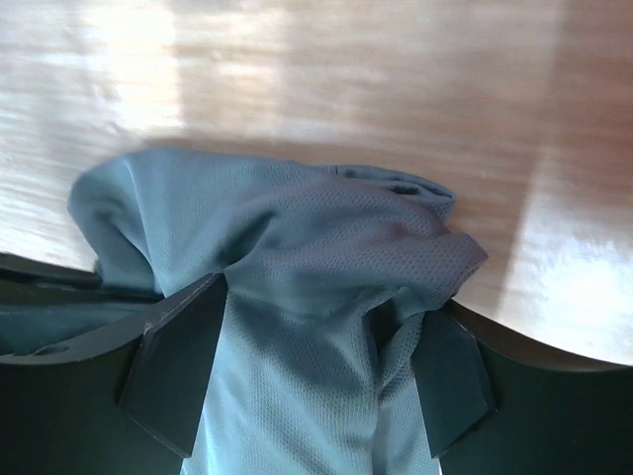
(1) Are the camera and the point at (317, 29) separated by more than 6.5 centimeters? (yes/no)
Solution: Yes.
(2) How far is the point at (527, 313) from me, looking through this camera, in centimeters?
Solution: Approx. 13.7 centimeters.
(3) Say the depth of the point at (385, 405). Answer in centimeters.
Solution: Approx. 13.6 centimeters.
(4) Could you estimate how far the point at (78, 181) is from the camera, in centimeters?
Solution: Approx. 17.8 centimeters.
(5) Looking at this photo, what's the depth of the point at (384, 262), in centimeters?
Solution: Approx. 11.3 centimeters.
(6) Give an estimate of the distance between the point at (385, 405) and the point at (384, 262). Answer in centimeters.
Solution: Approx. 5.7 centimeters.
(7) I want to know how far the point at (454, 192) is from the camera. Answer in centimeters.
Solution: Approx. 13.0 centimeters.
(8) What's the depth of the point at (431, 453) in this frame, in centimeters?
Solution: Approx. 11.1 centimeters.
